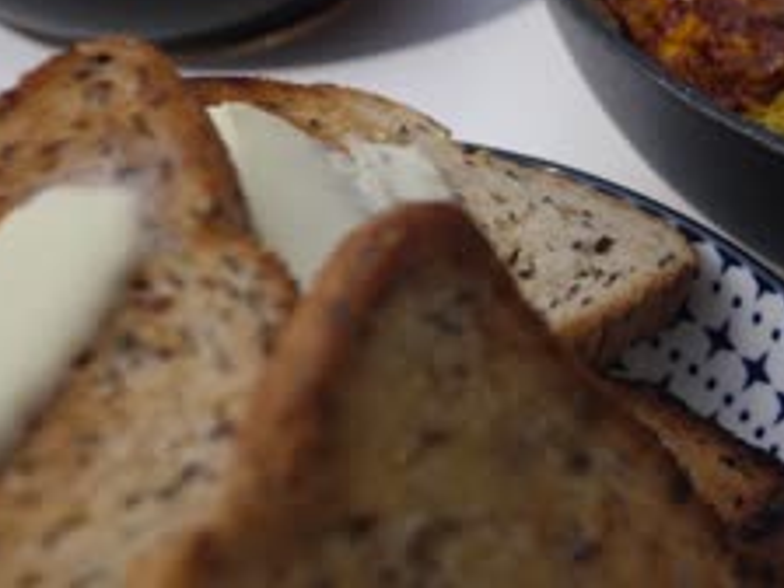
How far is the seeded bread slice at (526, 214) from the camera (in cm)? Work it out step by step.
Edge pixels: (201, 76), (619, 354)
Real size ≈ 10.2 cm
Apparent size = √((619 − 201)² + (354 − 76)²) = 502 px
Focal length ≈ 2420 px
Distance from the camera = focal length × real size / apparent size = 2420 × 10.2 / 502 = 49.2 cm
